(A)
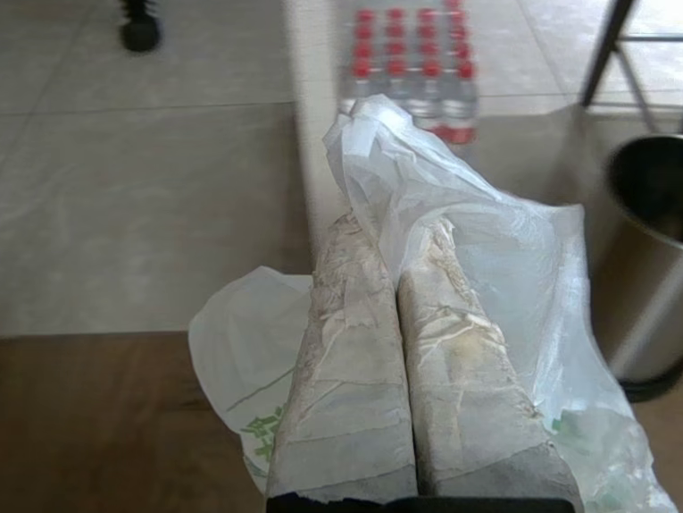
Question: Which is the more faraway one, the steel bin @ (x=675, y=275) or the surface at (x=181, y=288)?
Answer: the surface at (x=181, y=288)

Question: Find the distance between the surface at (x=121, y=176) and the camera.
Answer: 116.8 centimetres

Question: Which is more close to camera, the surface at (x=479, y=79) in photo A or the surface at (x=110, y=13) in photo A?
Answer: the surface at (x=479, y=79) in photo A

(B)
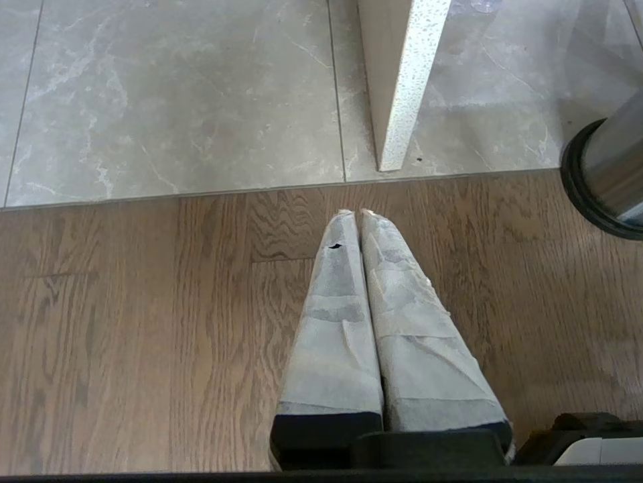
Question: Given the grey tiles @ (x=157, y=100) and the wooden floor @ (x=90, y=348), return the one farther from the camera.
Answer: the grey tiles

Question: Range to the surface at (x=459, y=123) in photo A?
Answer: 107.5 centimetres

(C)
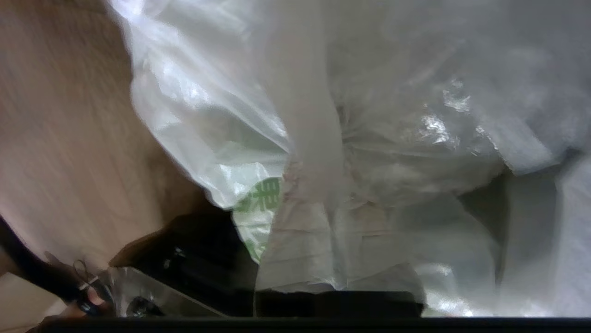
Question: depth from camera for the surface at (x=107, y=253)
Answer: 113.4 centimetres

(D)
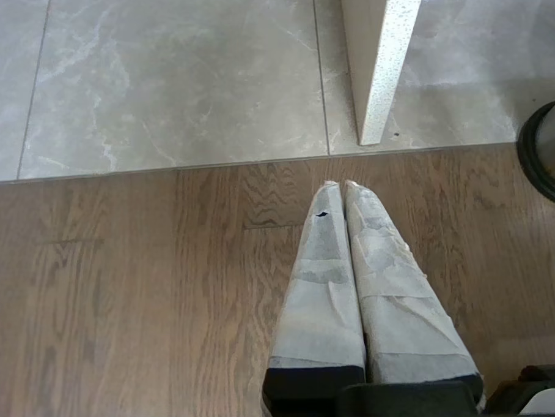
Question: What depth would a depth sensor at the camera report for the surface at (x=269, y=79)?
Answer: 84.8 centimetres

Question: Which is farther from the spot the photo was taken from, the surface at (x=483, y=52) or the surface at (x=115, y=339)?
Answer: the surface at (x=483, y=52)

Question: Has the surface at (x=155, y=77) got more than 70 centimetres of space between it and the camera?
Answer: yes

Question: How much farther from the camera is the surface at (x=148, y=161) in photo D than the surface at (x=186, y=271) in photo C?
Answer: 35.9 centimetres

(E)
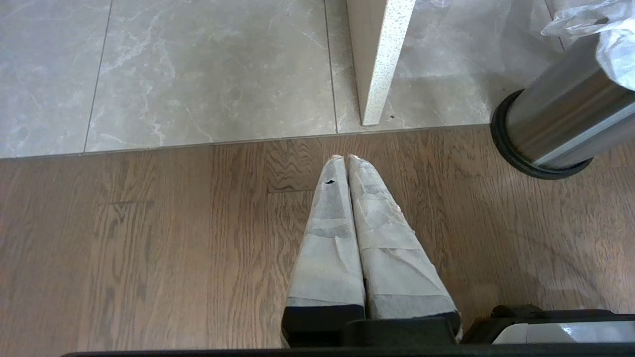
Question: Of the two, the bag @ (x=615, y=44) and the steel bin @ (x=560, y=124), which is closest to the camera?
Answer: the bag

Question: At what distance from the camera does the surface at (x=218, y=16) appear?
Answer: 90.1 centimetres

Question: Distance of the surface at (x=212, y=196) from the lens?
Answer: 73.1 centimetres

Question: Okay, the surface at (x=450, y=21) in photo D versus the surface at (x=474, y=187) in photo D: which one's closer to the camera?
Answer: the surface at (x=474, y=187) in photo D

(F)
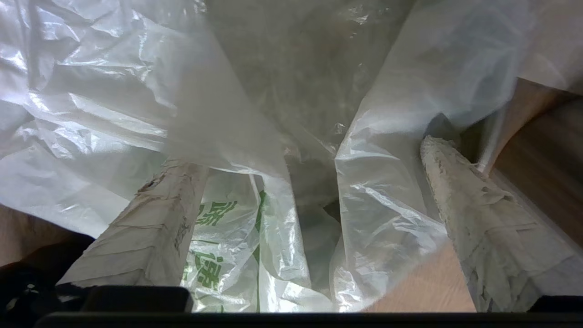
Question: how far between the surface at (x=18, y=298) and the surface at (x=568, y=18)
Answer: 76.2 centimetres

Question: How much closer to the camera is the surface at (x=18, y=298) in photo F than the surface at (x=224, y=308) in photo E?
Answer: 26.0 centimetres

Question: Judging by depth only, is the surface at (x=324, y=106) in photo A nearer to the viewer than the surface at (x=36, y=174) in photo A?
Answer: yes

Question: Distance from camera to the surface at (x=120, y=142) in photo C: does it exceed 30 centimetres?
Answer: yes

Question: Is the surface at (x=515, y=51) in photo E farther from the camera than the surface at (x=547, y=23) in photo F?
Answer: yes

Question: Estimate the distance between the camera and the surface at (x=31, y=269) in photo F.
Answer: 42.4 centimetres

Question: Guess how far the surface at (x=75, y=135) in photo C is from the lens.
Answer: 76.9 centimetres

